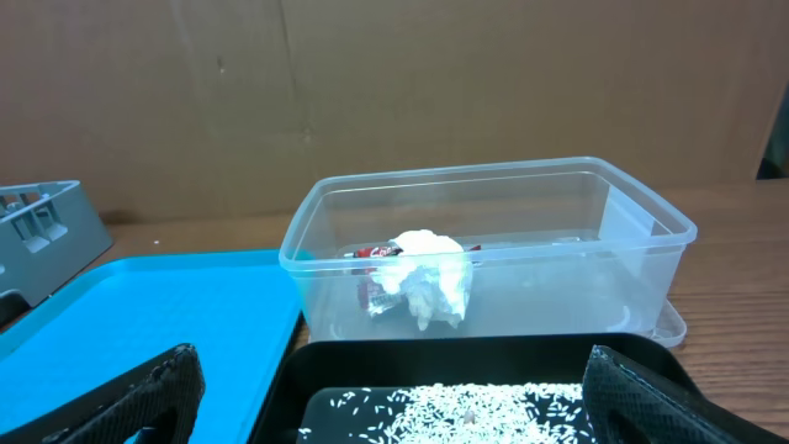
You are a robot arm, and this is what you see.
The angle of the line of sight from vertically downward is 64°.
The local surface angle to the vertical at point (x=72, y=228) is 4°.
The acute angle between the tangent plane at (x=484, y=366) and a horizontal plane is 80°.
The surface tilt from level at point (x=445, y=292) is 85°.
